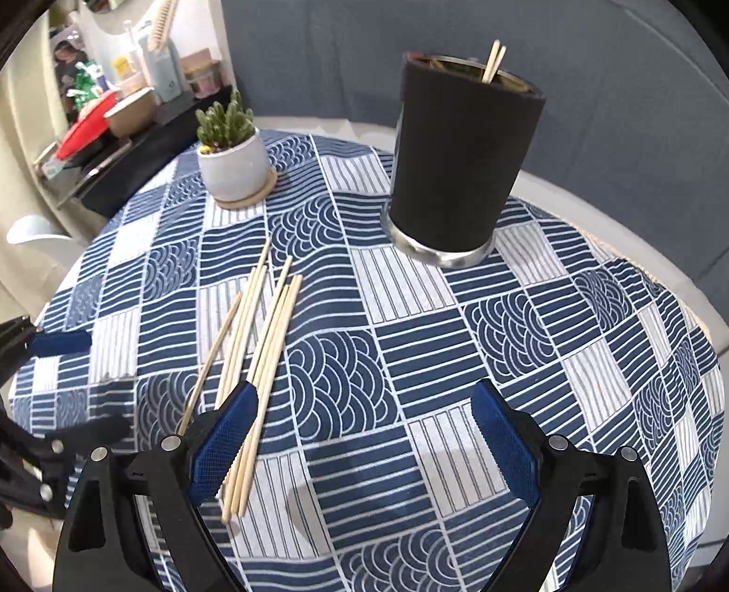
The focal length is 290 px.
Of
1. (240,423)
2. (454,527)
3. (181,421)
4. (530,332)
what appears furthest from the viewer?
(530,332)

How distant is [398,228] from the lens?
259mm

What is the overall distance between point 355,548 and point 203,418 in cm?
14.1

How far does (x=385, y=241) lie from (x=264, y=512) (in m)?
0.246

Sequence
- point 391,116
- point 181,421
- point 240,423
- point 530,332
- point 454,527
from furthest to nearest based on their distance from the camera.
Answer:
point 391,116, point 530,332, point 181,421, point 454,527, point 240,423

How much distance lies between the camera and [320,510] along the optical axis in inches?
5.75

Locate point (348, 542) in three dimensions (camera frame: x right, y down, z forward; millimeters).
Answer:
(-10, 158, 134)

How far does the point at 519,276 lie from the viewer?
248mm

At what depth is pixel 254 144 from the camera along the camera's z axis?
0.249 meters

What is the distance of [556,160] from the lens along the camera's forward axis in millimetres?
296

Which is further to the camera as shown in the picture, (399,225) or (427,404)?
(399,225)

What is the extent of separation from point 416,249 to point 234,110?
229 mm

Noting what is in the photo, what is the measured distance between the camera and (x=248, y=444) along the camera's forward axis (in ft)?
0.545

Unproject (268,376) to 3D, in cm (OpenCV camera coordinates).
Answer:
(-6.9, 5.8, 19.4)

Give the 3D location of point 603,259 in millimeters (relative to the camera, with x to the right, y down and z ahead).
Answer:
(298, -49, 265)

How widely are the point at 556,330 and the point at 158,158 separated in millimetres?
592

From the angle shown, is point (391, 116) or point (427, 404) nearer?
point (427, 404)

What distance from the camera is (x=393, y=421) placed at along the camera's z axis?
7.13 inches

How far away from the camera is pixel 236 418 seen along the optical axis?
0.286ft

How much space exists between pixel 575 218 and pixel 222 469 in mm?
479

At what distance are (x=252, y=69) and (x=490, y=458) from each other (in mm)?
622

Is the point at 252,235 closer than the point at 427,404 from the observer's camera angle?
No

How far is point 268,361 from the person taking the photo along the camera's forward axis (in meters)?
0.201
